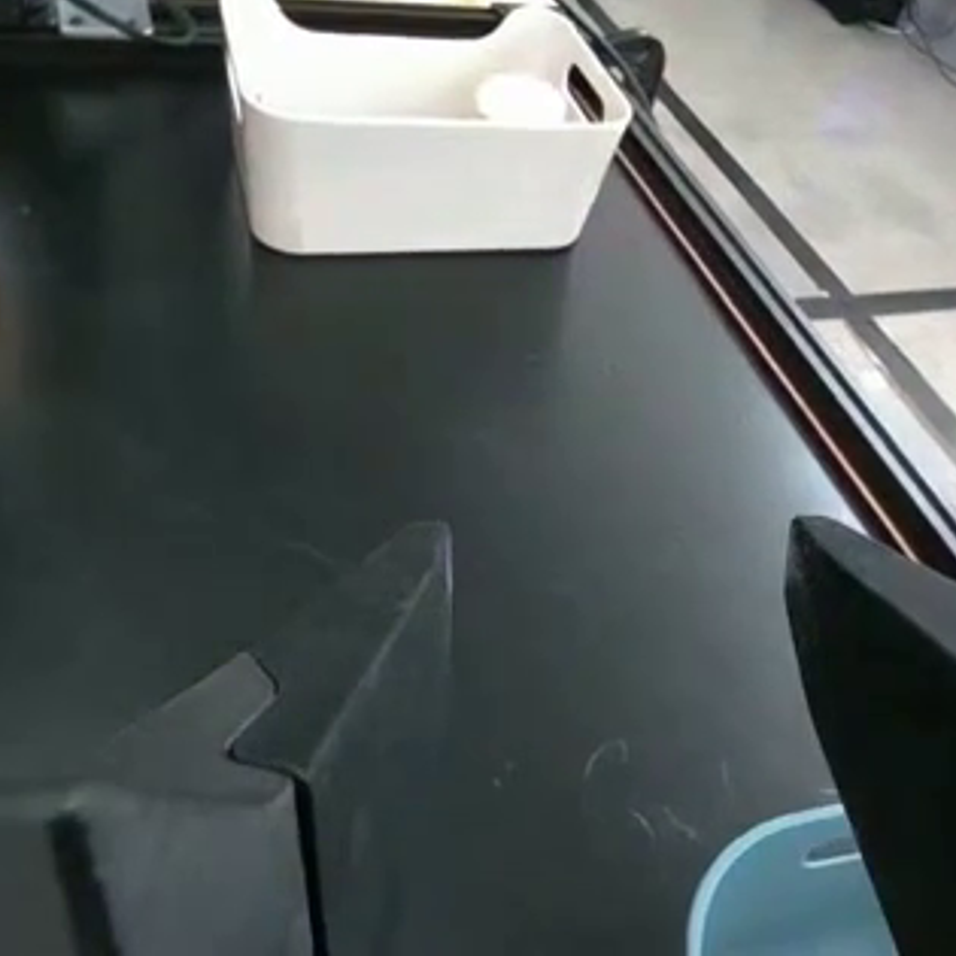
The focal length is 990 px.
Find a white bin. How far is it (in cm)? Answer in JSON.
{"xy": [386, 171], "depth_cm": 46.8}
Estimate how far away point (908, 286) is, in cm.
225.5
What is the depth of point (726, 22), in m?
3.215
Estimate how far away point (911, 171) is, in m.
2.685
